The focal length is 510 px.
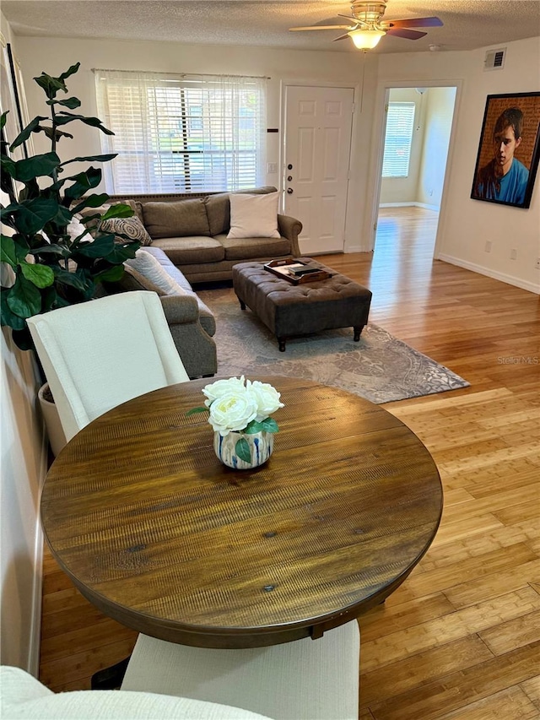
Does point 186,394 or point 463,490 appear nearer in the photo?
point 186,394

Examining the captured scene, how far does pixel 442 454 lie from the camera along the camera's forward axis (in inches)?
106

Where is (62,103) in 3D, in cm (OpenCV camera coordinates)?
(-93, -115, 229)

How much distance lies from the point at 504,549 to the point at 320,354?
80.0 inches

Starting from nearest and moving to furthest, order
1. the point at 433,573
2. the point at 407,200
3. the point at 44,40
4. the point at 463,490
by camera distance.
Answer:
1. the point at 433,573
2. the point at 463,490
3. the point at 44,40
4. the point at 407,200

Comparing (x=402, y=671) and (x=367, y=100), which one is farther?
(x=367, y=100)

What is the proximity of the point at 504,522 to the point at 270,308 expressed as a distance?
2.16m

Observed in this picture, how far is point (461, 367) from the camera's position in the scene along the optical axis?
3.67 metres

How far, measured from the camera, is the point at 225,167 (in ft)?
19.9

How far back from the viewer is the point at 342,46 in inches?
215

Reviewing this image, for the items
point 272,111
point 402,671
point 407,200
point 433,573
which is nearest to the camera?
point 402,671

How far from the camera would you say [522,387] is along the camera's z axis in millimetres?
3410

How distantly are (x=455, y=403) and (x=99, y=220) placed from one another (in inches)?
91.5

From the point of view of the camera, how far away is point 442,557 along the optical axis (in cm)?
205

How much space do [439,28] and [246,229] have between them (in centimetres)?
247

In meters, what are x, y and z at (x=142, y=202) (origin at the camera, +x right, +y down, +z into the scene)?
(-1.43, -1.76, 5.68)

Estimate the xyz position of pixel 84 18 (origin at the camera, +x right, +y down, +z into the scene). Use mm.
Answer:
(-1477, -2726, 4066)

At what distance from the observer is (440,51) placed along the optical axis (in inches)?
222

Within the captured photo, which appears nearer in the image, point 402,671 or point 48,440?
point 402,671

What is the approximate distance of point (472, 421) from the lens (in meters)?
3.00

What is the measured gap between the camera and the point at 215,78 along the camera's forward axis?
18.5 feet

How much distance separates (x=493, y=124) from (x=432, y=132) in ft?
16.7

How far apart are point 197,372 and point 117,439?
6.07 ft
